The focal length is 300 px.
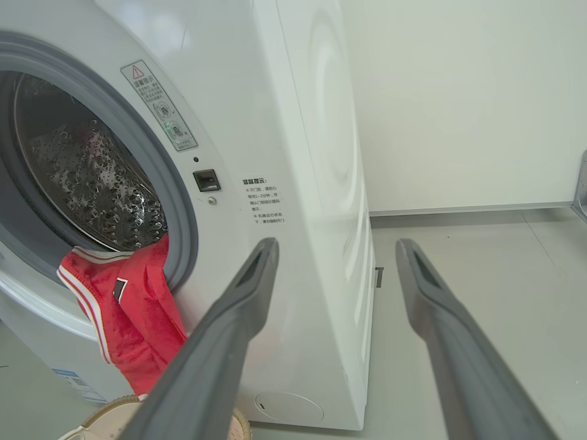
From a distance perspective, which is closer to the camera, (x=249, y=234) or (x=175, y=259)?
(x=249, y=234)

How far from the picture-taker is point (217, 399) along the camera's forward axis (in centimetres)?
6.1

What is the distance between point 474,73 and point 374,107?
0.260 metres

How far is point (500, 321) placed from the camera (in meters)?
0.616

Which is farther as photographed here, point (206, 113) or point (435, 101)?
point (435, 101)

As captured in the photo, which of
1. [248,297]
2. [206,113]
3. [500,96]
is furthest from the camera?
[500,96]

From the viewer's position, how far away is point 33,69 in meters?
0.299

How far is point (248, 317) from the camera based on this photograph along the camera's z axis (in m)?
0.082

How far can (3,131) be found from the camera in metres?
0.435

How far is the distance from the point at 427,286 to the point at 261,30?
218 mm

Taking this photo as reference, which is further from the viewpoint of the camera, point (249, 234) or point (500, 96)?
point (500, 96)

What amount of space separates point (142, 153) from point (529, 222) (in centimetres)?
107.5

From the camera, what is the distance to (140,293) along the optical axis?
406mm

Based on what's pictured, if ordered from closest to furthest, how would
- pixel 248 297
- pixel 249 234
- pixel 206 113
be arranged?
1. pixel 248 297
2. pixel 206 113
3. pixel 249 234

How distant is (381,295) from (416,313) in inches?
29.12

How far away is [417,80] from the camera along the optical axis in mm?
784

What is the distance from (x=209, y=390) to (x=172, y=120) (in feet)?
0.913

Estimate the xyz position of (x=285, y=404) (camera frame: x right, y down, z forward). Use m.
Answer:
(-0.016, 0.301, 0.470)

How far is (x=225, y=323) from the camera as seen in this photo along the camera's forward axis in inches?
2.99

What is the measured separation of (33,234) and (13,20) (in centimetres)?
31.4

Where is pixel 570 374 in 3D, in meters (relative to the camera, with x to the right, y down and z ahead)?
(0.509, 0.285, 0.475)

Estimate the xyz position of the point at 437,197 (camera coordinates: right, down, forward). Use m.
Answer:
(0.443, -0.072, 0.902)

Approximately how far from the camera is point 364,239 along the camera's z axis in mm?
673
